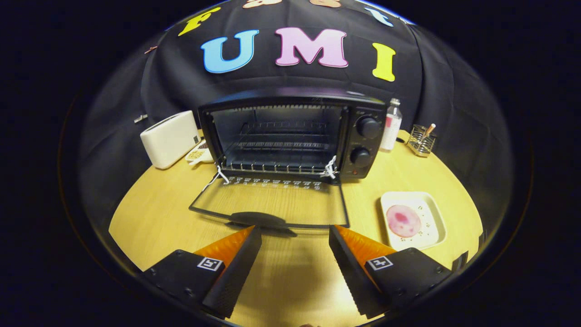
How far back from the lens is the spot at pixel (357, 70)?
A) 54.8cm
B) 106.6cm
C) 207.3cm
A)
Depth estimate for the spot at pixel (273, 85), please.
A) 113.4cm
B) 60.7cm
B)
Is the camera more than 10cm away from the spot at pixel (349, 139)?
A) Yes
B) No
A)
Give the depth of the spot at pixel (297, 212) relative to the camera.
A) 14.8cm
B) 25.4cm
C) 5.0cm
D) 8.6cm
B)
The spot at pixel (203, 129) — depth?
A) 12.7cm
B) 22.6cm
B)
What's the distance from my viewpoint to the spot at pixel (315, 197)?
A) 40.6cm
B) 28.1cm
B)
